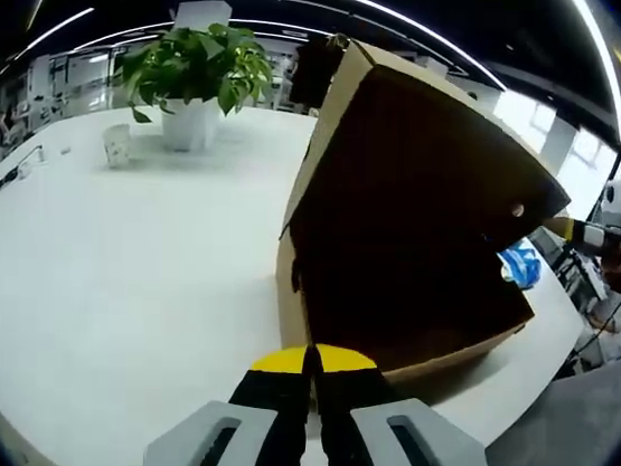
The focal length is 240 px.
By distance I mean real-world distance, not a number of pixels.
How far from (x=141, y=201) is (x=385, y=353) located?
0.398 m

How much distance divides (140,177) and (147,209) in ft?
0.393

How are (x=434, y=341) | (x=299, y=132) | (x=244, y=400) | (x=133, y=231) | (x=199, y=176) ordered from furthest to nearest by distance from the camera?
(x=299, y=132)
(x=199, y=176)
(x=133, y=231)
(x=434, y=341)
(x=244, y=400)

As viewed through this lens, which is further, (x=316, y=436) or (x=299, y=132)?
(x=299, y=132)

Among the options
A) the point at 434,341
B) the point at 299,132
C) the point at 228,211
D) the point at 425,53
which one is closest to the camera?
the point at 434,341

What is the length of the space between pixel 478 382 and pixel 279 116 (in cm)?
99.4

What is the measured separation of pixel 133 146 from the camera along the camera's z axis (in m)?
0.450

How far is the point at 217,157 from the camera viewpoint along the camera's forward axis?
47.1 cm

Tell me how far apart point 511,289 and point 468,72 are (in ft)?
23.105

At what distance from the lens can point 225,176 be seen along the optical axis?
1.360 feet

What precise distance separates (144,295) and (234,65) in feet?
1.518

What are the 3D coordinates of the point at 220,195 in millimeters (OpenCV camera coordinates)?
(-146, -63, 364)

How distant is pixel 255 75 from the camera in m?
0.441

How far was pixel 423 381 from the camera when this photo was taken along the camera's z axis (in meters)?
0.193

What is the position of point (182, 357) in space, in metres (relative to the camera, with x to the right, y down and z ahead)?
(-0.115, 0.109, 0.167)

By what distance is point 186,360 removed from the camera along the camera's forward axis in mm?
166

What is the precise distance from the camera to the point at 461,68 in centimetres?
418.2

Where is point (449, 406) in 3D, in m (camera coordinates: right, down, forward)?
(0.150, 0.186, 0.171)

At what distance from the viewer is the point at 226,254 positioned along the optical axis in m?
0.274

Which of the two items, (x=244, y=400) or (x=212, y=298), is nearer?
(x=244, y=400)

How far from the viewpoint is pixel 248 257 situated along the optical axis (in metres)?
0.279

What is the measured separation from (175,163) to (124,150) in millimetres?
129

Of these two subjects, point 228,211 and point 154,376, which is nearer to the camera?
point 154,376
